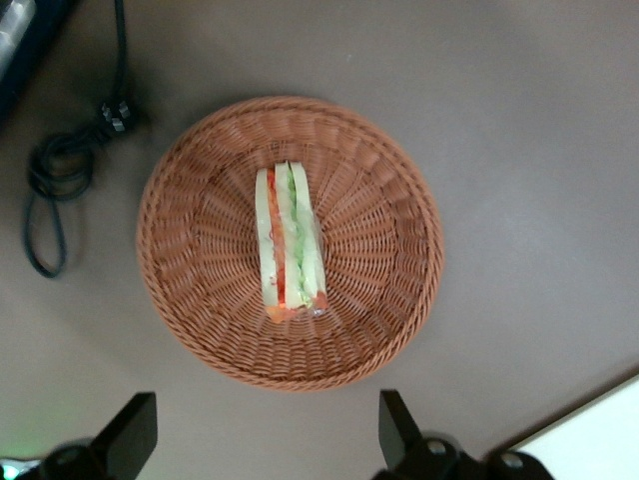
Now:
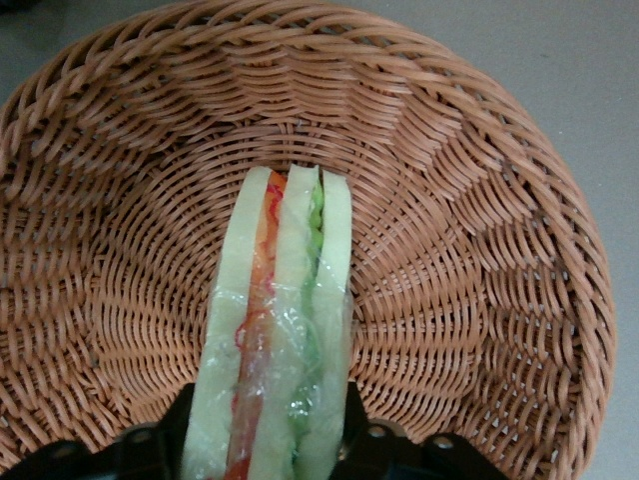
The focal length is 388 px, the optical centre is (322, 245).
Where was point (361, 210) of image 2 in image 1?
[314, 175]
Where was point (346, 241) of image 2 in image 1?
[306, 191]
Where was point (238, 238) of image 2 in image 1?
[260, 200]
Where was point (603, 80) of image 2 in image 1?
[408, 82]
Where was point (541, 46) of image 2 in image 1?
[374, 75]
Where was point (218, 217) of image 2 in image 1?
[248, 199]
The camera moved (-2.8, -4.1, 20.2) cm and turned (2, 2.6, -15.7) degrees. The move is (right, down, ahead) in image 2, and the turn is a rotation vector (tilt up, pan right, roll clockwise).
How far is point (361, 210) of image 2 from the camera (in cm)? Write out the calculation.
In image 1: (314, 175)
Lens distortion: small
With the camera's turn undone = (314, 175) rotated by (-2, -2.6, 15.7) degrees = (314, 187)
Shift in x = 314 − 361 = -47 px
Pixels from centre = 314 − 322 = -8 px
Depth = (focal length × move right − pixels from centre × move ahead) / shift = (388 × (-2.8) − (-8) × 20.2) / (-47) = (-1086.4 − (-161.6)) / (-47) = -924.8 / (-47) = 19.7 cm
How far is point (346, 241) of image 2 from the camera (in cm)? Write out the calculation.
In image 1: (306, 191)
Lens distortion: small
With the camera's turn undone = (306, 191) rotated by (-2, -2.6, 15.7) degrees = (302, 200)
Shift in x = 302 − 346 = -44 px
Pixels from centre = 302 − 322 = -20 px
Depth = (focal length × move right − pixels from centre × move ahead) / shift = (388 × (-2.8) − (-20) × 20.2) / (-44) = (-1086.4 − (-404)) / (-44) = -682.4 / (-44) = 15.5 cm
